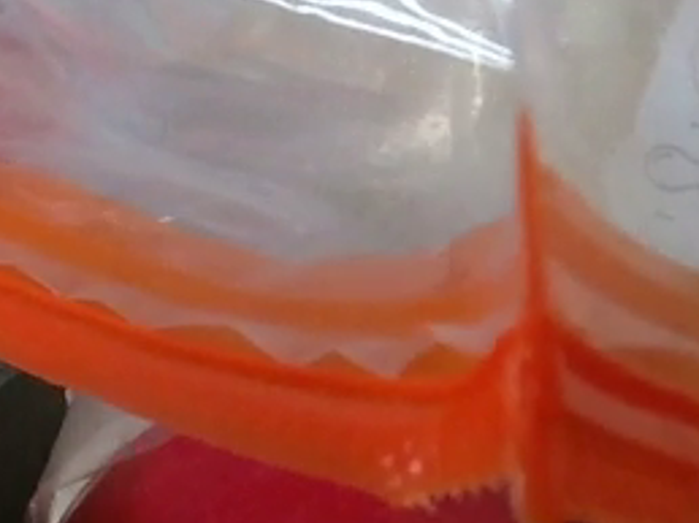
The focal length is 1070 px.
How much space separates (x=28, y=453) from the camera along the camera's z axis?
0.127m

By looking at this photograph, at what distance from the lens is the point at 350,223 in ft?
0.529

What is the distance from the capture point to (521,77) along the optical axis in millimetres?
151

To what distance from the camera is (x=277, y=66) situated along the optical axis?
168 mm

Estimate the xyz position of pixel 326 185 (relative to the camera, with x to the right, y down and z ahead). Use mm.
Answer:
(-4, -12, 164)

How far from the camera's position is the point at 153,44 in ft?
0.567

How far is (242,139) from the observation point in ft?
0.548

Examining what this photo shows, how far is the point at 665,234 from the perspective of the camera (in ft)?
0.467

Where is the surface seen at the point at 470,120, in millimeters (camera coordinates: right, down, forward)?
(18, -21, 155)

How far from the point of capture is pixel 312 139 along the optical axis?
16.5cm

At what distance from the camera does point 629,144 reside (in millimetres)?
144
